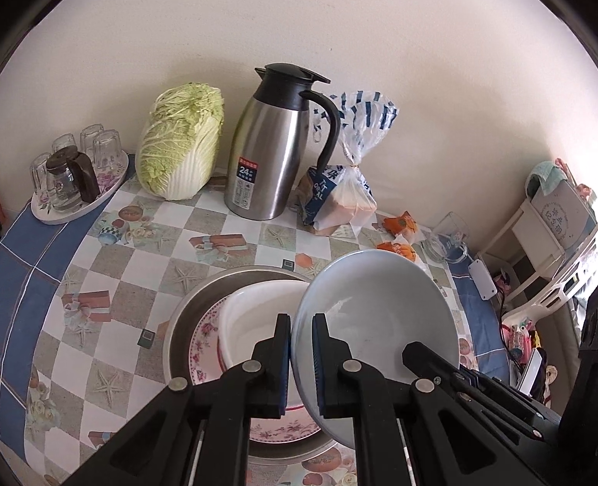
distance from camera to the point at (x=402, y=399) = 6 centimetres
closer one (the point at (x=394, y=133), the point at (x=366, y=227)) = the point at (x=394, y=133)
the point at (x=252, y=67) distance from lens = 35 centimetres
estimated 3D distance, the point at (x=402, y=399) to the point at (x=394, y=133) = 51 centimetres
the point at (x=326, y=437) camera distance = 18 centimetres
